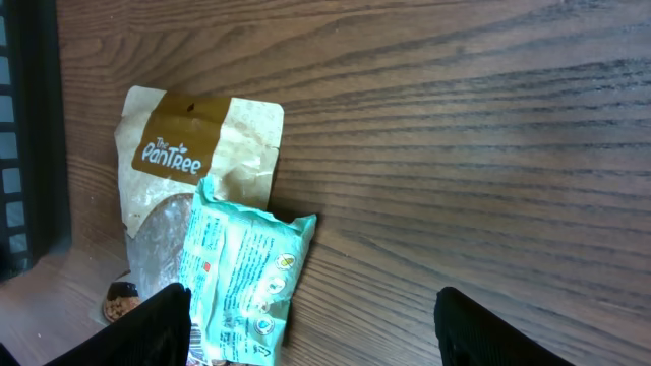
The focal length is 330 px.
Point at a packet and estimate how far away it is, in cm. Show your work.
Location: (245, 248)
Opposite edges: (181, 260), (293, 290)
Size in the image = √((293 − 181)² + (290 − 260)²) = 116 px
Real size ≈ 7.1 cm
Depth = focal length × real size ÷ size in the image = 330 × 7.1 ÷ 116 = 20.2 cm
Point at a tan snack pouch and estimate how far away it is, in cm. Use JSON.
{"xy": [188, 137], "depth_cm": 23.0}
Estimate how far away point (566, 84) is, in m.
0.132
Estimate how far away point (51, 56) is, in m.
0.356
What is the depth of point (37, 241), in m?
0.368
